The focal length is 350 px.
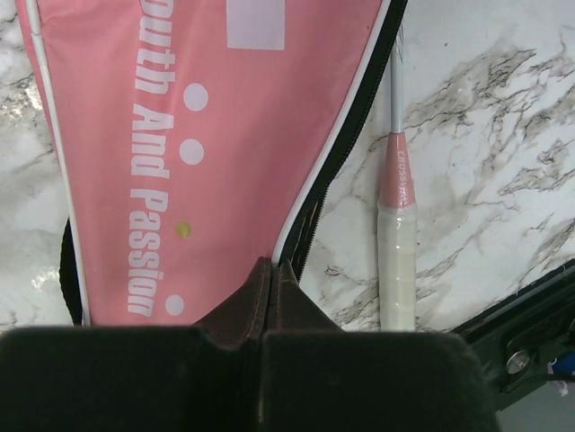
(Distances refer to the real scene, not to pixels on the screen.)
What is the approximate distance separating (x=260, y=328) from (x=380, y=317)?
8.75 inches

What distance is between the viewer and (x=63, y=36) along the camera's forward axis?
0.479 ft

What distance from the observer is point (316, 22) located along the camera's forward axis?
14.8cm

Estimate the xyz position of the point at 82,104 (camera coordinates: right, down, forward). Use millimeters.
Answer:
(-92, -51, 153)

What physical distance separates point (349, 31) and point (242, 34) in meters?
0.047

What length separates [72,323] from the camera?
204mm

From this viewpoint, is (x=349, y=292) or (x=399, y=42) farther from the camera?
(x=349, y=292)

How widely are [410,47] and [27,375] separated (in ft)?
0.763

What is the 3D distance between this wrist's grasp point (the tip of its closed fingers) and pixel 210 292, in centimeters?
4.6

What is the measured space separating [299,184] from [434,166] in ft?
0.466

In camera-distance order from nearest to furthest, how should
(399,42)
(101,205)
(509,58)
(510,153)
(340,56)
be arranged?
(340,56), (101,205), (399,42), (509,58), (510,153)

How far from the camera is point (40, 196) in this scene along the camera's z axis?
17.5 cm

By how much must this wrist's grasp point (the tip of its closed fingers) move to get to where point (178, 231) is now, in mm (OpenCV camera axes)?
(-49, -13, 25)

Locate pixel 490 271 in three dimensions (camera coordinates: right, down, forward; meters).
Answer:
(0.176, 0.045, 0.306)

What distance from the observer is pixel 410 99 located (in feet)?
0.725

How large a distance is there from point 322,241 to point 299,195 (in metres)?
0.102

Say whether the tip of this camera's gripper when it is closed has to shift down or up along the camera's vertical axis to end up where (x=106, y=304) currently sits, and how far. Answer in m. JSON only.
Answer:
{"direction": "down", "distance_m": 0.025}

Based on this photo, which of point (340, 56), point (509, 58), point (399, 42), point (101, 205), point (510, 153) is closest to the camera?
point (340, 56)

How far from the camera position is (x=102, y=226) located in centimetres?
16.9

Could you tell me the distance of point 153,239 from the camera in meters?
0.175

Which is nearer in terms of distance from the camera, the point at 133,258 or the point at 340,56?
the point at 340,56

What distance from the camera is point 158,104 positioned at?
160mm

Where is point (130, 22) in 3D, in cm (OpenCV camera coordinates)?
(-6.8, -8.4, 14.8)

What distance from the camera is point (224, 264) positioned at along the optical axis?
170 millimetres

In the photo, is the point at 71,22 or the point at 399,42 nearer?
the point at 71,22

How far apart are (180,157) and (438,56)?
0.554 ft

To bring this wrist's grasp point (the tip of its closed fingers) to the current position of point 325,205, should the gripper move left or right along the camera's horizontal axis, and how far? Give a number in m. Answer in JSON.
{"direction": "right", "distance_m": 0.030}
